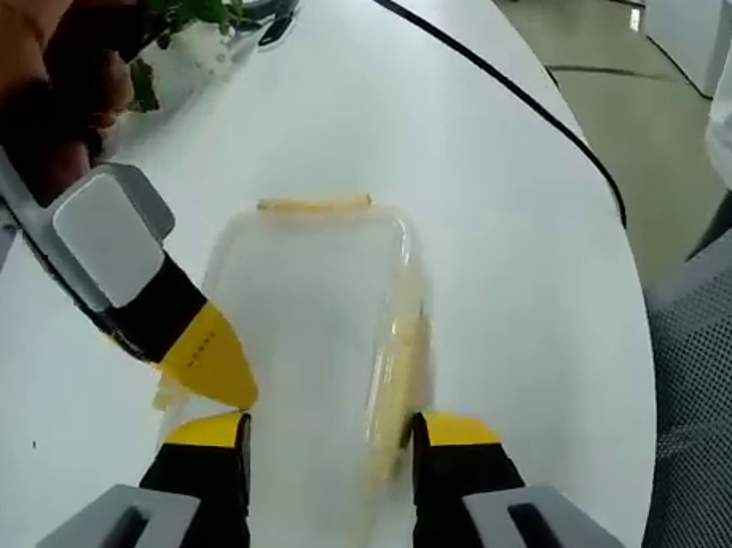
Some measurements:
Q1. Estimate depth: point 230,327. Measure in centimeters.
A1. Roughly 10.2 centimeters.

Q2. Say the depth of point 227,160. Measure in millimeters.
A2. Roughly 340 millimeters from the viewpoint.

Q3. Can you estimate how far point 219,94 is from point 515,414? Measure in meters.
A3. 0.549 meters

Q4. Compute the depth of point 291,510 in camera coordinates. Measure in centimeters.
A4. I'd estimate 16.8 centimeters.

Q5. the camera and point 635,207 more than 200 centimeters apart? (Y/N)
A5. N

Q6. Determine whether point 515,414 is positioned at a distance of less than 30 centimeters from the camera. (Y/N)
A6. Y

